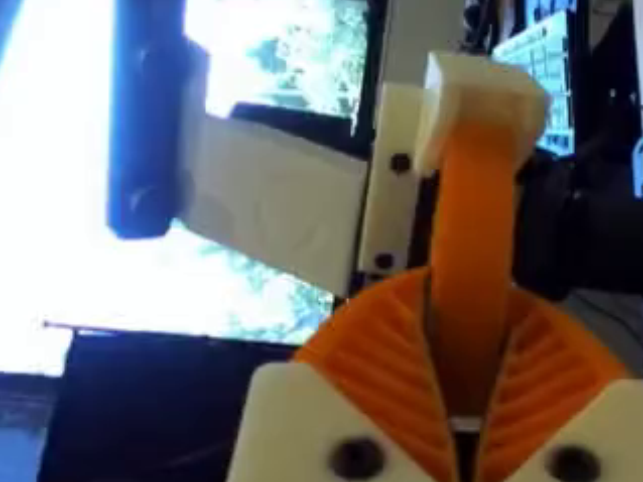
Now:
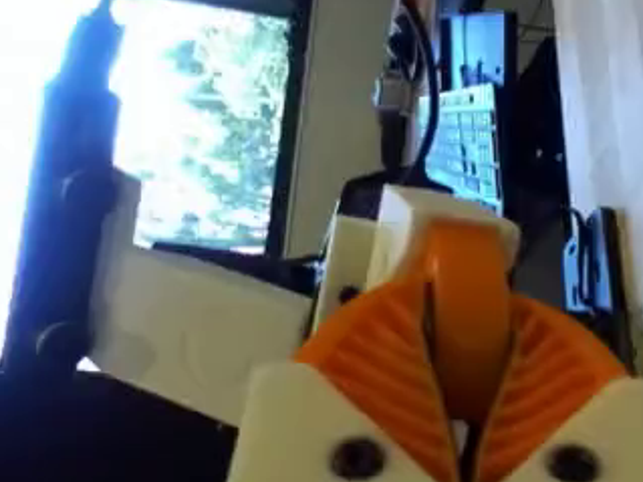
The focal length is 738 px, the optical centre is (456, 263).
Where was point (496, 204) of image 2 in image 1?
[568, 134]
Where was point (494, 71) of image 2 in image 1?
[567, 1]
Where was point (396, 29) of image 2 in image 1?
[472, 0]
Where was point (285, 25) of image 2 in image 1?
[364, 7]
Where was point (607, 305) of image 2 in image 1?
out of view
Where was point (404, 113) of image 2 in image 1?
hidden
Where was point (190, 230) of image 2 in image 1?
hidden
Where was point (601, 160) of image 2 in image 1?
out of view
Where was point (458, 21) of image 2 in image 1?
out of view
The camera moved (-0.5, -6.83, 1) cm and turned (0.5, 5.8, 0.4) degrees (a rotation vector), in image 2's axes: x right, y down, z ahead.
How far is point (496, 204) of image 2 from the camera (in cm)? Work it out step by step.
In image 1: (568, 134)
Lens distortion: small
Without the rotation = (568, 134) rotated by (-0.5, -5.8, -0.4) degrees = (491, 141)
Disparity in y = 141 - 204 = -63 px
Pixels from centre = 141 - 263 = -122 px
Depth = (focal length * move down - pixels from centre * move ahead) / disparity = (738 * (-6.83) - (-122) * 1) / (-63) = (-5040.54 - (-122)) / (-63) = -4918.54 / (-63) = 78.1 cm
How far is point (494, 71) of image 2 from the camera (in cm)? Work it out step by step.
In image 1: (567, 1)
Lens distortion: small
Without the rotation = (567, 1) rotated by (-0.5, -5.8, -0.4) degrees = (489, 10)
Disparity in y = 10 - 71 = -61 px
Pixels from centre = 10 - 263 = -253 px
Depth = (focal length * move down - pixels from centre * move ahead) / disparity = (738 * (-6.83) - (-253) * 1) / (-61) = (-5040.54 - (-253)) / (-61) = -4787.54 / (-61) = 78.5 cm
